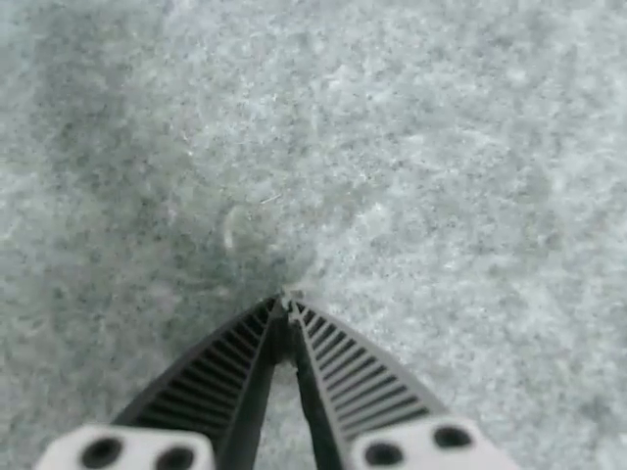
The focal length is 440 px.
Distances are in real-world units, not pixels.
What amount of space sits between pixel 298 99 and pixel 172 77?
0.135 ft

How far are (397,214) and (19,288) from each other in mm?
120

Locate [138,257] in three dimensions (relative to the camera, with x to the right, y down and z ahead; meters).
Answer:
(-0.054, 0.007, 0.138)

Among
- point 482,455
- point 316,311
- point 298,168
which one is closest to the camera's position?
point 482,455

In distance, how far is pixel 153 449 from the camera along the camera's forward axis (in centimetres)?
7.1

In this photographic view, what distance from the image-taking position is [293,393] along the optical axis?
131 mm

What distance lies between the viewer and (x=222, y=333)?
109 millimetres

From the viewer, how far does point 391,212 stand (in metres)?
0.134

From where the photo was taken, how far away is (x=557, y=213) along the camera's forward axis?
0.427ft

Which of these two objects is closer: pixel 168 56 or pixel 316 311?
pixel 316 311

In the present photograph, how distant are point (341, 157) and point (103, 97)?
80mm

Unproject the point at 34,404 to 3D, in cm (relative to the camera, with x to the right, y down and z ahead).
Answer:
(-8.6, 5.2, 13.6)

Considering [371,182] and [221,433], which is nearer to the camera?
[221,433]

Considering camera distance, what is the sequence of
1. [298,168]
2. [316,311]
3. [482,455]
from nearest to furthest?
[482,455] < [316,311] < [298,168]

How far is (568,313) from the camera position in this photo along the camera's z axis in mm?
127

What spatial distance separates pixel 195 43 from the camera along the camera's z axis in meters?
0.143

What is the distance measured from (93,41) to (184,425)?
12.7cm

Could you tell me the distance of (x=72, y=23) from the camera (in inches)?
5.79

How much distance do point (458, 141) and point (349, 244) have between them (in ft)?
0.150

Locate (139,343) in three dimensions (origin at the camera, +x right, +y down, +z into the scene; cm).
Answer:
(-5.3, 3.3, 13.5)

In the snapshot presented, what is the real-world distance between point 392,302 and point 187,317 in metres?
0.062

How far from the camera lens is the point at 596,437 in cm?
12.3

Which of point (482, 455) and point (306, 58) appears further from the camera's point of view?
point (306, 58)
